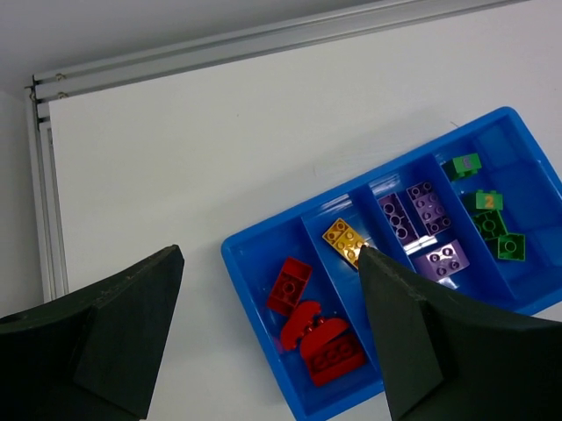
Gripper's trailing side when heading for the small green brick seen at <490, 224>, camera view: left or right?
left
Tapping the green lego seen at <507, 247> on its right edge sends it which way, toward the centre or away from the centre of the image?
toward the centre
